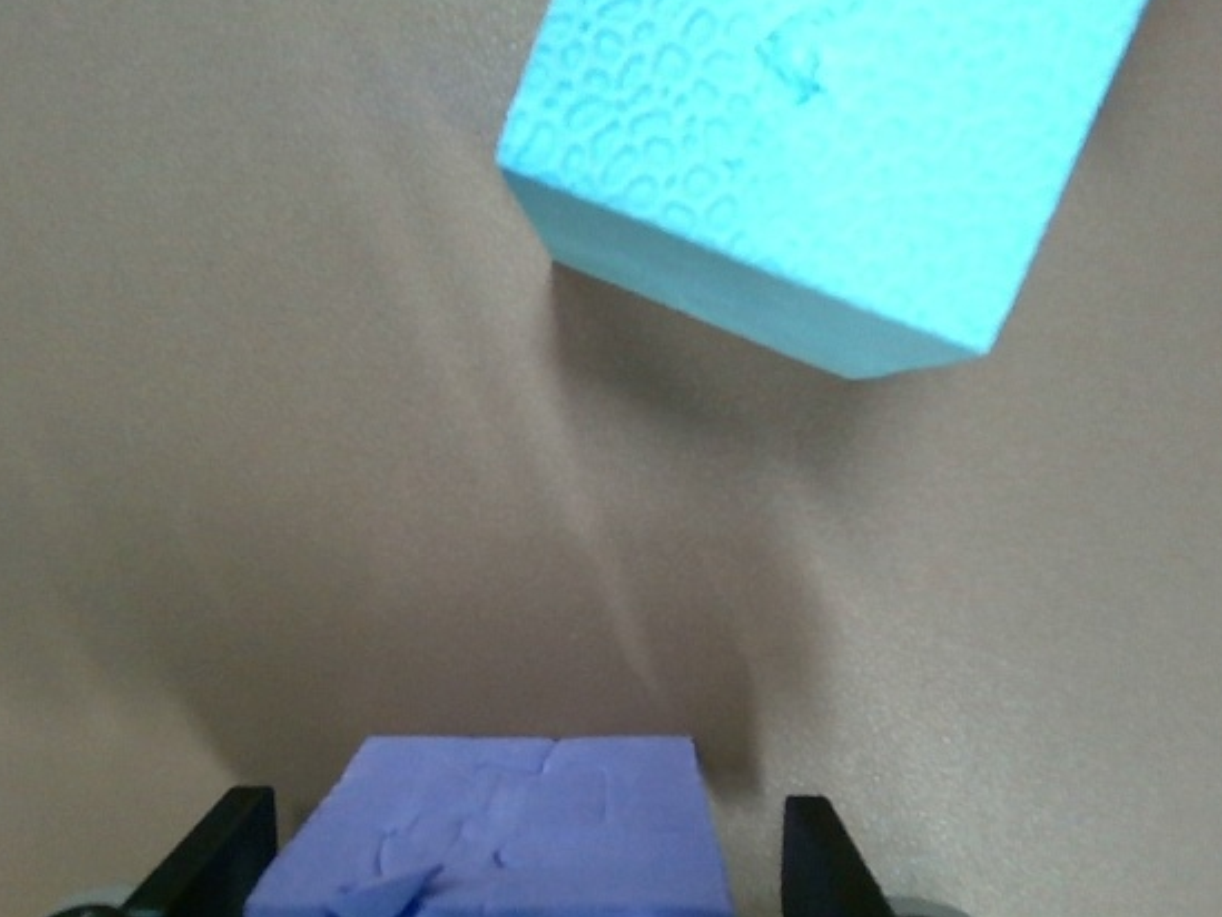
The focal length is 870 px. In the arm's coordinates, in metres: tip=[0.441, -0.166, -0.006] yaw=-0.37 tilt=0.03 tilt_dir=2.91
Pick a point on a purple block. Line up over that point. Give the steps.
Purple block: at (493, 884)
Where the gripper would land: (532, 832)
Error right in the image ≈ 0.001 m
Error up in the image ≈ 0.020 m, ignoring height (the point only appears below the landing spot because of the viewpoint)
Image right, in the arm's axes = (cos(yaw), sin(yaw)) = (cos(-0.37), sin(-0.37)) = (0.932, -0.362)
Image up, in the arm's axes = (-sin(yaw), cos(yaw)) = (0.362, 0.932)
Move = error right × image right + error up × image up = 0.001 × (0.932, -0.362) + 0.020 × (0.362, 0.932) = (0.008, 0.018) m
New position = tip + move = (0.441, -0.166) + (0.008, 0.018) = (0.449, -0.148) m
Length of the move = √(0.008² + 0.018²) = 0.01970 m
Lined up already (within 0.02 m)? 0.01970 < 0.02, so yes
